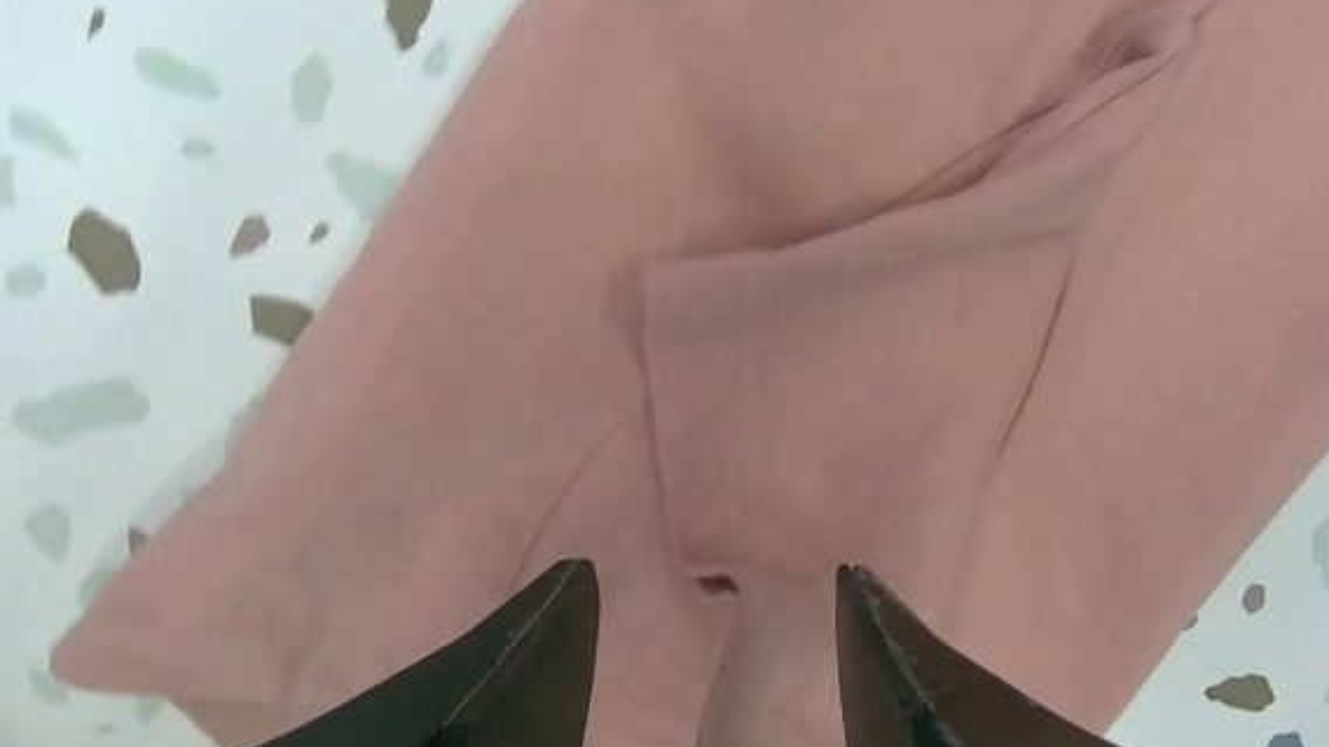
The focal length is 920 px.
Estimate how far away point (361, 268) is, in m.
0.185
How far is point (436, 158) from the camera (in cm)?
18.3
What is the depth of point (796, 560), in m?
0.224
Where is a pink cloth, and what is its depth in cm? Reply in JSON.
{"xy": [953, 223], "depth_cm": 17.4}
